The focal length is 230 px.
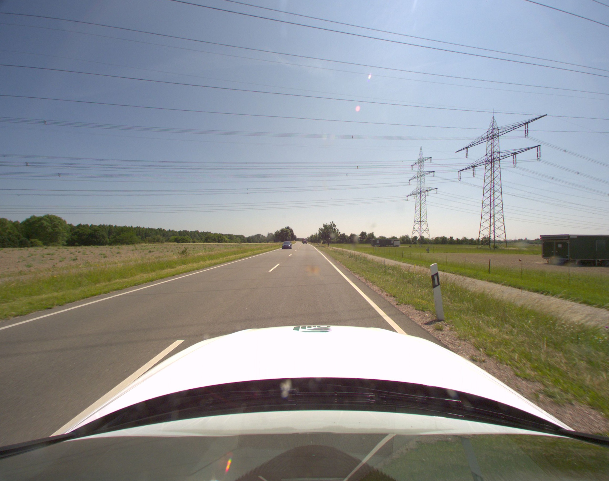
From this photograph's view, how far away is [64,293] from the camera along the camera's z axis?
22.5 ft

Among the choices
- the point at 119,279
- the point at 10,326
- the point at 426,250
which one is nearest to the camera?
the point at 10,326

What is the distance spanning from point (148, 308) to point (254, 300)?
2.39 metres

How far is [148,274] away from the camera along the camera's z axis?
10.8 m

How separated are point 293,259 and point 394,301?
45.9 ft

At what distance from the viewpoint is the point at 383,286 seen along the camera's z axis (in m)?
7.50

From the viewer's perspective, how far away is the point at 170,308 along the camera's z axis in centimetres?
524

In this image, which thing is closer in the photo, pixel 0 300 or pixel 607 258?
pixel 0 300

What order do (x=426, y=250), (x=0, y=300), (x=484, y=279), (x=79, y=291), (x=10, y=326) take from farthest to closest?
(x=426, y=250)
(x=484, y=279)
(x=79, y=291)
(x=0, y=300)
(x=10, y=326)

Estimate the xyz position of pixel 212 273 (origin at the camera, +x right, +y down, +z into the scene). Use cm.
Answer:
(-466, 166, 1108)

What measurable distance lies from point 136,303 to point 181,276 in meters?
4.67

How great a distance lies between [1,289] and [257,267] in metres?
9.17

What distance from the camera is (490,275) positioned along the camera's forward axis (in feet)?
52.9

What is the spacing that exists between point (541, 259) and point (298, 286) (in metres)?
43.3

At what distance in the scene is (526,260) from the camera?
30.8 m

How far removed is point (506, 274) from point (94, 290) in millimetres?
22846

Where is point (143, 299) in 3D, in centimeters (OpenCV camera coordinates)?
(-448, 160, 616)

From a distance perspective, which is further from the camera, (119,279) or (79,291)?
(119,279)

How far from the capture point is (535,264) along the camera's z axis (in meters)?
25.6

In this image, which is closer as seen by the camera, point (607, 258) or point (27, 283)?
point (27, 283)

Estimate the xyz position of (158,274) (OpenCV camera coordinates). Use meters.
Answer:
(-7.01, 1.65, 10.65)

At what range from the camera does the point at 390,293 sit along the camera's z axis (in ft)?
21.2

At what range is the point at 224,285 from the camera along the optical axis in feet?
26.0
